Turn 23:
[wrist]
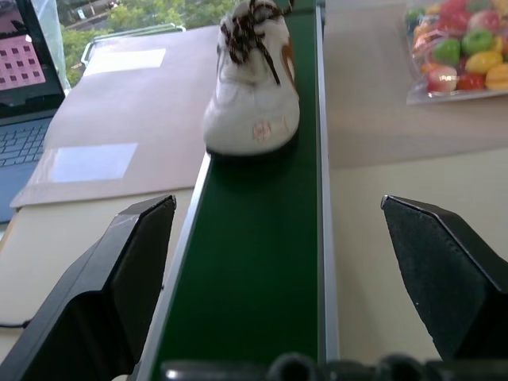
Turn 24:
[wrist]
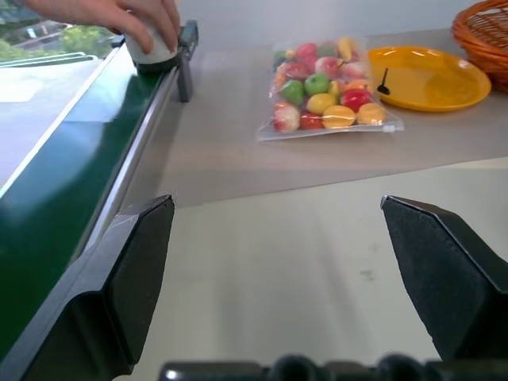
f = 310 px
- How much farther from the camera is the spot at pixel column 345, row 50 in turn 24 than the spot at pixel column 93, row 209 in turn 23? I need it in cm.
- 12.9 cm
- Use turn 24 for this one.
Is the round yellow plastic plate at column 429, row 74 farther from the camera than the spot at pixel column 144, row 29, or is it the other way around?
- the round yellow plastic plate at column 429, row 74
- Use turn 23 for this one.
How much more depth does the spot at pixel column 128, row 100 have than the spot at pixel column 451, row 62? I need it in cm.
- 7.1 cm
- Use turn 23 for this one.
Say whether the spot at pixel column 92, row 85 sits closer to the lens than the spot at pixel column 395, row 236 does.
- no
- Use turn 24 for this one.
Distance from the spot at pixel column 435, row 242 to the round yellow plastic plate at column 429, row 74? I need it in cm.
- 49.9 cm
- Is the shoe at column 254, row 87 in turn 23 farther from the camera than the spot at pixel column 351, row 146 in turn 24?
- no
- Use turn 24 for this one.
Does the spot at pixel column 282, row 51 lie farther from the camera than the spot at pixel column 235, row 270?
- yes
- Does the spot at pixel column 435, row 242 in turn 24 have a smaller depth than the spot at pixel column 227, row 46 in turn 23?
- yes
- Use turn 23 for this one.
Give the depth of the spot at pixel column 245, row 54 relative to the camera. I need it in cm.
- 21.8 cm
